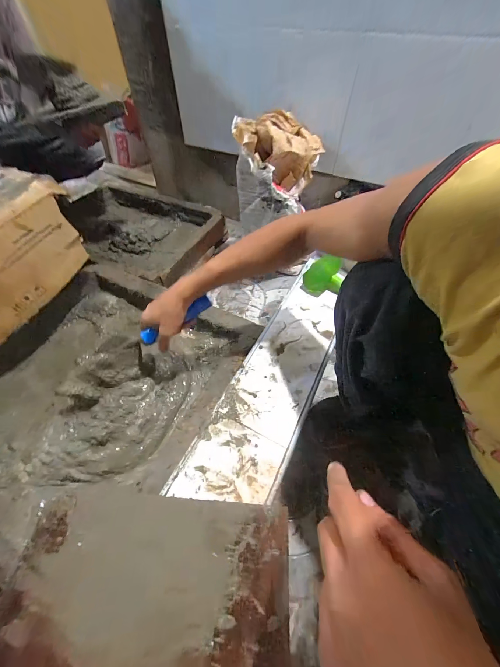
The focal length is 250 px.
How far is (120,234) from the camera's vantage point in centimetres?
92.7

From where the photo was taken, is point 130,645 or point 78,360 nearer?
point 130,645

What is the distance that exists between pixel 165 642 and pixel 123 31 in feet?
4.590

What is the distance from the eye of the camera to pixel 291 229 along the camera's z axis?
0.400 m

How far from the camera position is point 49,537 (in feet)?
1.135

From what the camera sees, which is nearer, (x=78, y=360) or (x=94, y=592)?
(x=94, y=592)

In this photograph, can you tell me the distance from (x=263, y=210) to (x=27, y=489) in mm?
820

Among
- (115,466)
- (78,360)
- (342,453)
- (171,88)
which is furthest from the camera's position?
(171,88)

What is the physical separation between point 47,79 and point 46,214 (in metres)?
0.343

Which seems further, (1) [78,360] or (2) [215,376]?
(1) [78,360]

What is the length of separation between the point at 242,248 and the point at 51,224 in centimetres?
49.8

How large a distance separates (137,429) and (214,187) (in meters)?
1.045

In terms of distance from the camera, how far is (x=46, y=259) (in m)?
0.590

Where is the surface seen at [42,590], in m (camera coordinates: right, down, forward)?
(-0.263, 0.325, 0.315)

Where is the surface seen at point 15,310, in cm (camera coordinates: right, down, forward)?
(-52.5, -5.1, 55.7)

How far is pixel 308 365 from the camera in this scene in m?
0.526

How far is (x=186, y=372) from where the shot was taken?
576 millimetres

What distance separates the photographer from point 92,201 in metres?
1.020

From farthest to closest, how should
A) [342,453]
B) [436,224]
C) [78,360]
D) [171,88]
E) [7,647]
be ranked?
1. [171,88]
2. [78,360]
3. [342,453]
4. [7,647]
5. [436,224]

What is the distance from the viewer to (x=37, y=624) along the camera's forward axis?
298mm

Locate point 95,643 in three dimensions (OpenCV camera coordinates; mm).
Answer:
(-180, 360, 290)

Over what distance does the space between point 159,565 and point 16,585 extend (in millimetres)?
176

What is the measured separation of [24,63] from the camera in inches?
22.72
